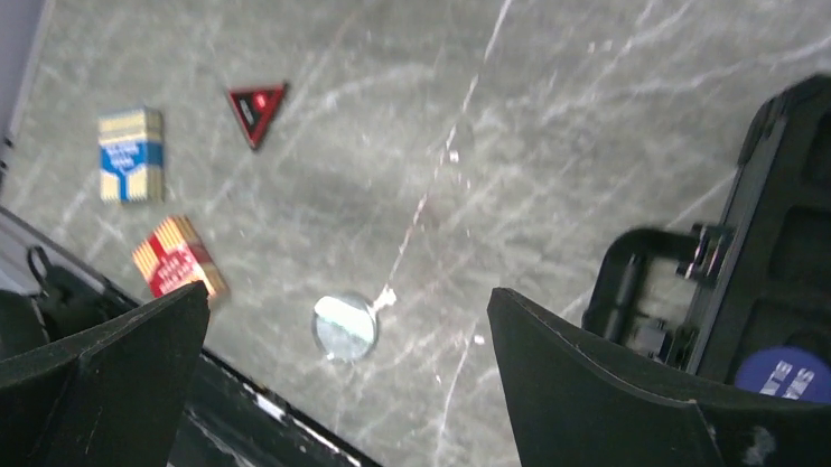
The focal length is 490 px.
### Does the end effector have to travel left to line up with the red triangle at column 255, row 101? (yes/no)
yes

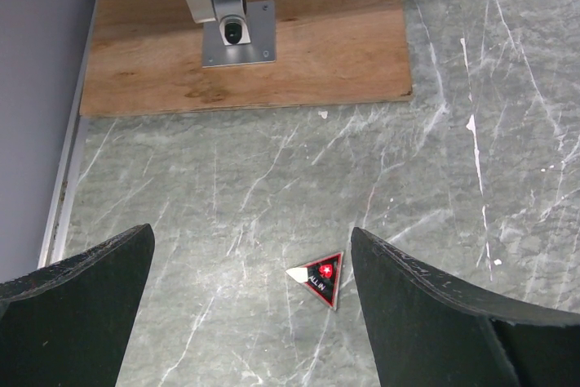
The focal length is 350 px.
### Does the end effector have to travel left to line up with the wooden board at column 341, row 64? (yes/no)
no

